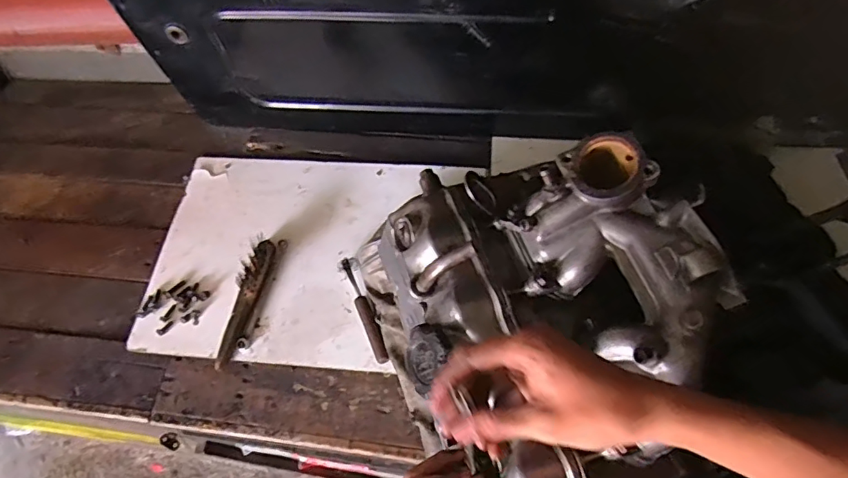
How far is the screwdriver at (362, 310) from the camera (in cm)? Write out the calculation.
Edge pixels: (345, 258), (385, 362)
Real span across the view ≈ 16.8 cm
Span in the image = √((385 − 345)² + (362 − 258)²) = 111 px
Focal length ≈ 520 px
Depth = focal length × real span / span in the image = 520 × 16.8 / 111 = 78.7 cm
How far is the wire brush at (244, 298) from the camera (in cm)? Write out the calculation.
Edge pixels: (270, 239), (215, 369)
Real span across the view ≈ 21.4 cm
Span in the image = √((270 − 215)² + (369 − 239)²) = 141 px
Depth = focal length × real span / span in the image = 520 × 21.4 / 141 = 78.9 cm
